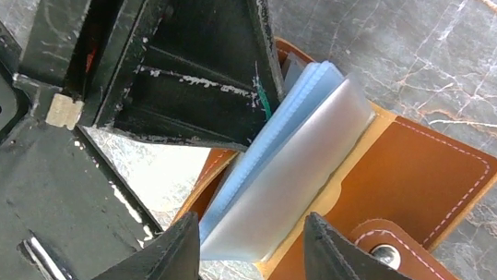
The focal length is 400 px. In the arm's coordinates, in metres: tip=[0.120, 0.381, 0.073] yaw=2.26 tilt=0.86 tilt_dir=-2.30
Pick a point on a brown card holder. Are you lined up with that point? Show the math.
Brown card holder: pixel (405, 188)
Spot straight below the gripper: (259, 213)
Offset right in the picture ≈ 0.059 m
Offset up in the picture ≈ 0.011 m
Picture right, in the arm's axes = (cos(yaw), sin(yaw)) = (cos(2.26), sin(2.26)) = (-0.636, 0.772)
Picture up, in the arm's axes = (-sin(yaw), cos(yaw)) = (-0.772, -0.636)
Move = offset right · picture right + offset up · picture up = 0.059 · (-0.636, 0.772) + 0.011 · (-0.772, -0.636) = (-0.046, 0.039) m
Target = tip + move = (0.120, 0.381) + (-0.046, 0.039) = (0.074, 0.420) m
Length of the move = √((-0.046)² + 0.039²) = 0.060 m
Lined up (within 0.02 m)? 0.060 ≥ 0.02, so no
